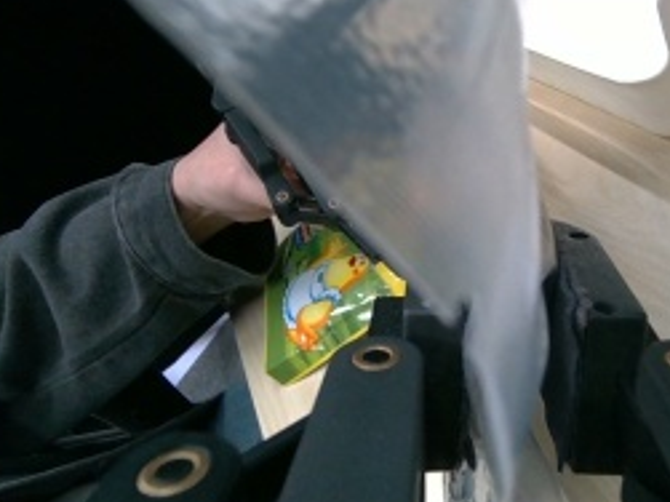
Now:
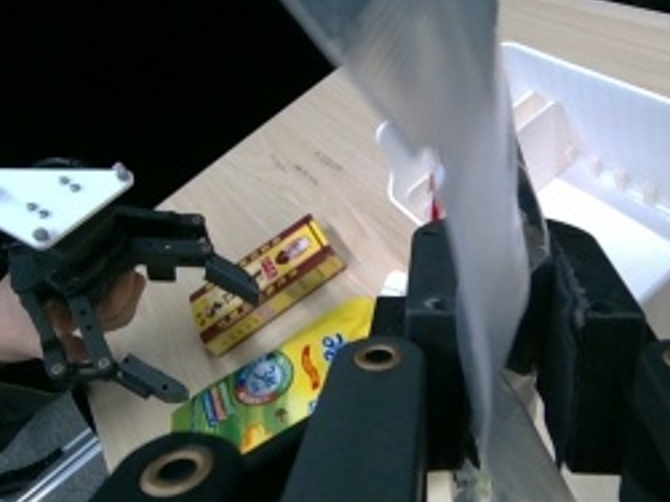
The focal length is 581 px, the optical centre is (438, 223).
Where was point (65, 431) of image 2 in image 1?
hidden
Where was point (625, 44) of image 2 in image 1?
out of view
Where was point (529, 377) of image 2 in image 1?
moved
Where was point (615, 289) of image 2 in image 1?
on the gripper
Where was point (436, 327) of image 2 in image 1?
on the gripper
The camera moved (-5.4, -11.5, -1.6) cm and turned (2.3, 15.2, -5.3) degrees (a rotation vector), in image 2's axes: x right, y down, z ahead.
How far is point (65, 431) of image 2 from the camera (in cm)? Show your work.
In image 1: hidden, so can't triangulate
Depth ~ 132.9 cm
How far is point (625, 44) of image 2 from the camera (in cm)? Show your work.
In image 1: out of view, so can't triangulate
Depth ~ 53.2 cm
